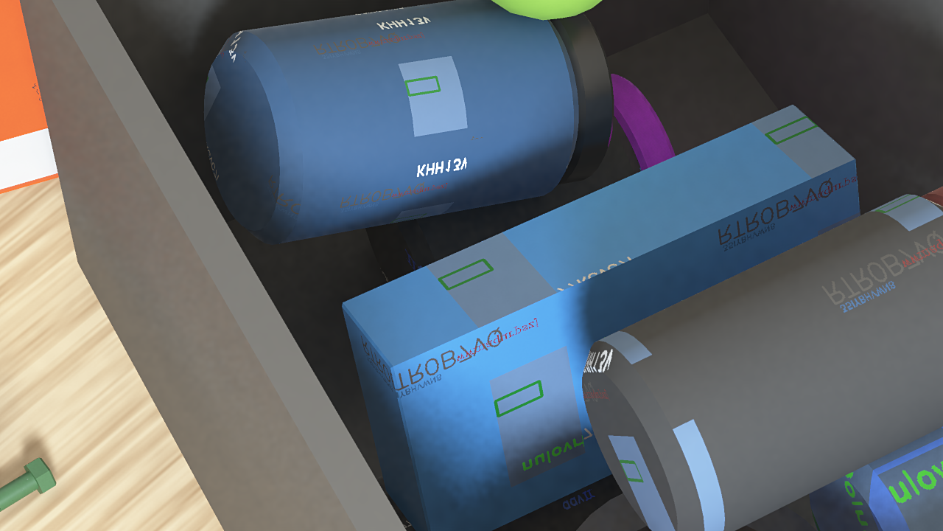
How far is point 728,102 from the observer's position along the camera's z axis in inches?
46.49

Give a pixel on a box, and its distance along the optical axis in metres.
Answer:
(555, 289), 0.935 metres

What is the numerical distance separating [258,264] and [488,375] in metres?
0.222

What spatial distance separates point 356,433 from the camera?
1.095 meters

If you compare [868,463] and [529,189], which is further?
[529,189]

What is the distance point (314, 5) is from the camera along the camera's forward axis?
3.494ft

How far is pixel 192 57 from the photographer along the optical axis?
1.053 m

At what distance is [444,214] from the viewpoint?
1069 mm

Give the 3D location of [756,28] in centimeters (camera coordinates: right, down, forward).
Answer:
(11.7, -9.7, 116.4)

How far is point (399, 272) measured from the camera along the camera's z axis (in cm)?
109.9

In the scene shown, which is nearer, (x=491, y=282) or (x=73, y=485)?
(x=491, y=282)

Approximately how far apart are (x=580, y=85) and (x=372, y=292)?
0.414ft

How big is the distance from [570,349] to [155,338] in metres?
0.171

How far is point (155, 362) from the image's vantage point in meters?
1.058

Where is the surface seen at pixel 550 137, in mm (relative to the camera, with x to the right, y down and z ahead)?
(28, -46, 1015)

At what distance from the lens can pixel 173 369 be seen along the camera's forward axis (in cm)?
102.5

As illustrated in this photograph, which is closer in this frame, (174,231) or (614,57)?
(174,231)

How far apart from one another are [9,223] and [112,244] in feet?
0.426
